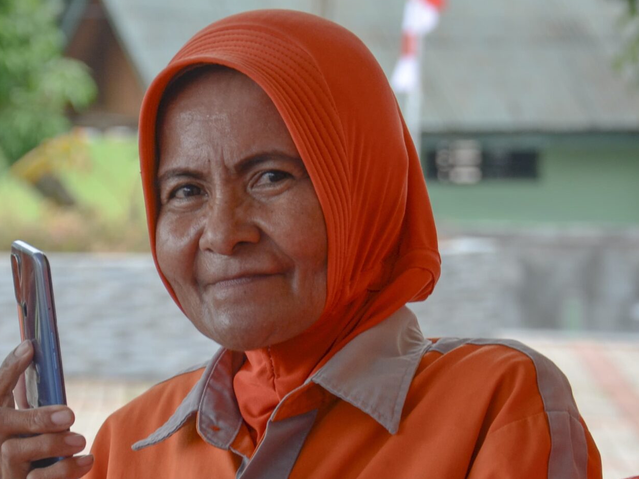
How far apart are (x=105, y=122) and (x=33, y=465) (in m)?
14.5

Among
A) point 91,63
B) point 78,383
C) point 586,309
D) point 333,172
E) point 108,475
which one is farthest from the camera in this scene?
point 91,63

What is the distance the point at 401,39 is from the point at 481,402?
599 inches

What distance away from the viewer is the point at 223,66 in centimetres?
147

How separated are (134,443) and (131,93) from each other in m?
15.2

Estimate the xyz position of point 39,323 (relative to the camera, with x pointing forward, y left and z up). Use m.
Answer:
(1.43, 0.32, -0.09)

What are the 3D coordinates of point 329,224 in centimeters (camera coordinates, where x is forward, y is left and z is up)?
(143, -1, 2)

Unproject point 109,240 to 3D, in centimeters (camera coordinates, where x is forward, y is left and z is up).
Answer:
(1075, 179, -1)

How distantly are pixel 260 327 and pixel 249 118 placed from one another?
0.24 m

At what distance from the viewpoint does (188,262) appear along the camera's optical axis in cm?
151

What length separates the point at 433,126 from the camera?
50.7ft

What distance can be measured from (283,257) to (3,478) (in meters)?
0.40

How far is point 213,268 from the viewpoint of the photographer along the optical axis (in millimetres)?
1474

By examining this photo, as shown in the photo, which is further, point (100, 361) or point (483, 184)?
point (483, 184)

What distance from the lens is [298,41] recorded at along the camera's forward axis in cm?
145

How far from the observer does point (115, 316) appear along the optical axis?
985 centimetres

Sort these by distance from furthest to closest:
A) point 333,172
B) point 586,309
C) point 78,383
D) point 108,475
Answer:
1. point 586,309
2. point 78,383
3. point 108,475
4. point 333,172

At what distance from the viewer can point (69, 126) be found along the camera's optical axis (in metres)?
12.7

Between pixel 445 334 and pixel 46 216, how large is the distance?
3.82 metres

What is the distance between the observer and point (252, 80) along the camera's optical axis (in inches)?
57.5

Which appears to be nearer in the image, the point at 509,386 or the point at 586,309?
the point at 509,386

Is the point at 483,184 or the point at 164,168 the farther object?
the point at 483,184

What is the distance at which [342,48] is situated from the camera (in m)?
1.48
